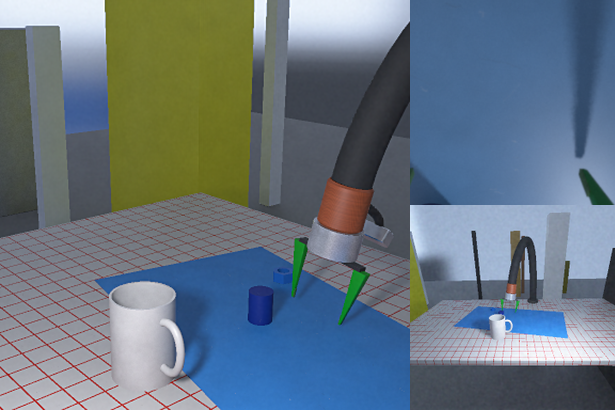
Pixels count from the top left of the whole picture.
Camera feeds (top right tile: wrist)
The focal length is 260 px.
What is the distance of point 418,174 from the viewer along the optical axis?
160mm

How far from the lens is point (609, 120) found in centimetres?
12.2

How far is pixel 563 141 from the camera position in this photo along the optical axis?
0.13 metres

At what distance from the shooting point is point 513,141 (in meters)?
0.14

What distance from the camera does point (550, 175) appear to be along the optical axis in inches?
5.86

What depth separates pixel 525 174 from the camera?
0.494 feet
